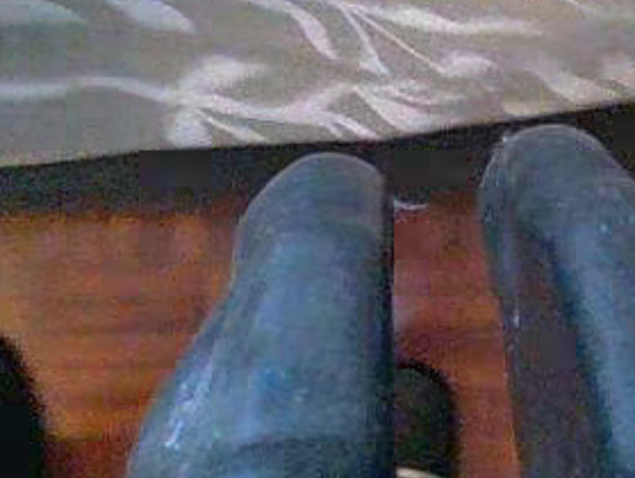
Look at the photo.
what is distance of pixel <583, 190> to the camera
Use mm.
76 millimeters

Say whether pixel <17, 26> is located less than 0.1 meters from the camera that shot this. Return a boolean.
false

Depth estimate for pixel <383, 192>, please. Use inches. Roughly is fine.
4 inches

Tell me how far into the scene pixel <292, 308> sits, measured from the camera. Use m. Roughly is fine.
0.06 meters

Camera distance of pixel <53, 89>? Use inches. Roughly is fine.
11 inches

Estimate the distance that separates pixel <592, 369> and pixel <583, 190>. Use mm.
21 millimeters

